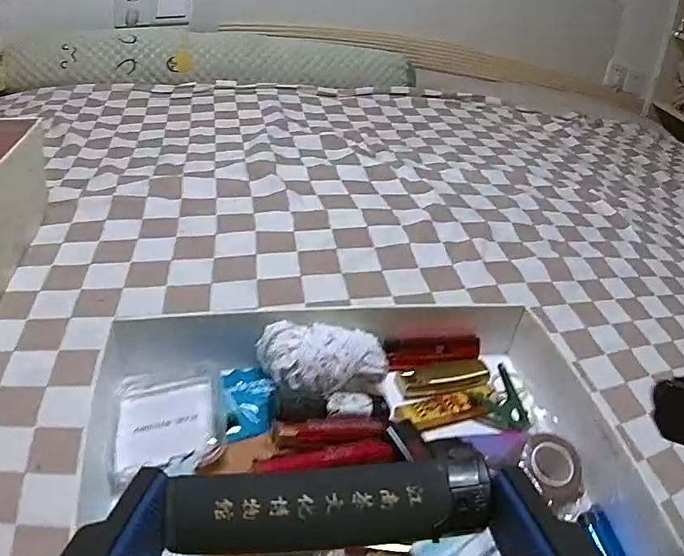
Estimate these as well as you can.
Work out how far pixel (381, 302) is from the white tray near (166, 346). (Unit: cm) 19.5 centimeters
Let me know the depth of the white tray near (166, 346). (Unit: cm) 32.2 centimeters
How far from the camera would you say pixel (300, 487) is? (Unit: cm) 10.3 centimeters
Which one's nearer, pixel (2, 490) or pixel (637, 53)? pixel (2, 490)
